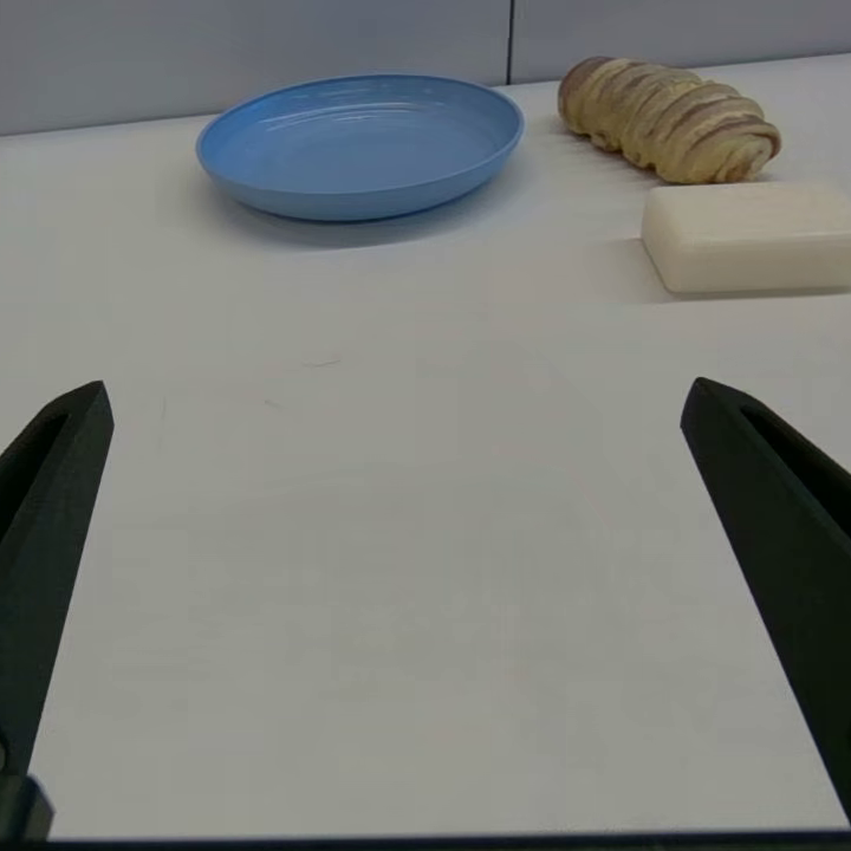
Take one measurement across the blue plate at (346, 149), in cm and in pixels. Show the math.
True size ~ 19.6 cm
Opposite edges: (201, 162), (521, 133)
Size in the image = sqrt((521 - 201)**2 + (162 - 133)**2) = 321 px
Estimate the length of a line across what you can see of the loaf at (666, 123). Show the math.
True size ~ 6.0 cm
Opposite edges: (651, 167), (686, 71)
Size in the image = sqrt((686 - 651)**2 + (167 - 71)**2) = 102 px
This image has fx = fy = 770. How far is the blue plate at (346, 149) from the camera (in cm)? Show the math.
Depth = focal length * true size / size in the image = 770 * 19.6 / 321 = 47.0 cm
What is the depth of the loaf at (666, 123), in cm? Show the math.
Depth = focal length * true size / size in the image = 770 * 6.0 / 102 = 45.3 cm
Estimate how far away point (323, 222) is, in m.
0.438
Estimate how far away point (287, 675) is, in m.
0.221
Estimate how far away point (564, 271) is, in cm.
37.4
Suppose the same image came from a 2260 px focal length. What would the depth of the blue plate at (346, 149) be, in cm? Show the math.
Depth = focal length * true size / size in the image = 2260 * 19.6 / 321 = 138.0 cm
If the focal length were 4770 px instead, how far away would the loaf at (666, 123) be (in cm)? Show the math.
Depth = focal length * true size / size in the image = 4770 * 6.0 / 102 = 280.6 cm
